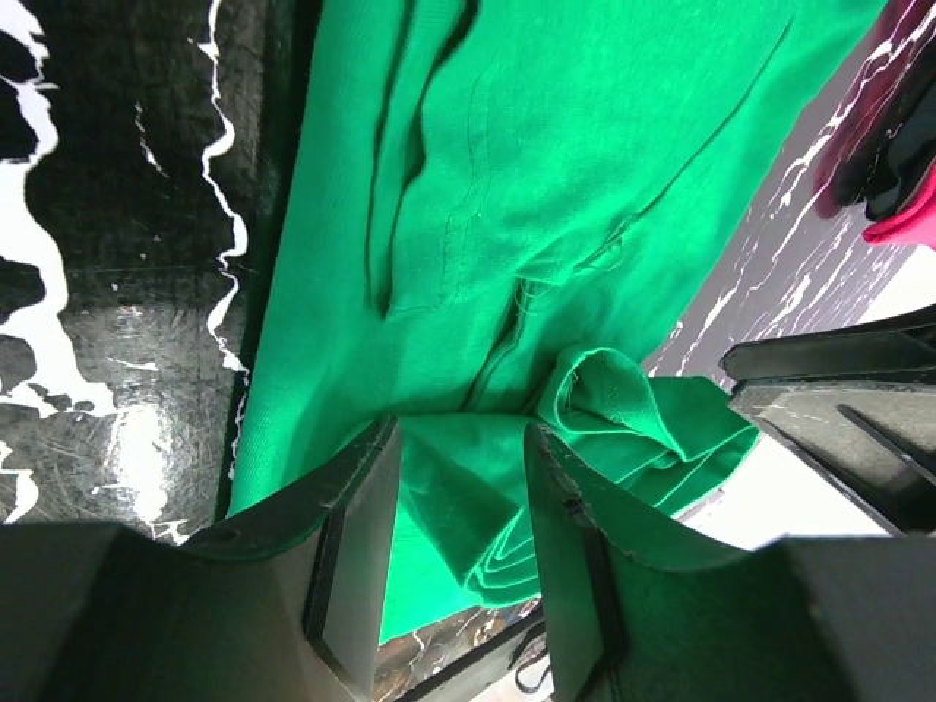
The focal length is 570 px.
Q1. find the forward offset of the green cloth at (528, 176) from the fingertips along the approach axis
A1. 5.2 cm

Q2. Sideways distance, fingertips to the green cloth at (528, 176)?
A2. 1.7 cm to the right

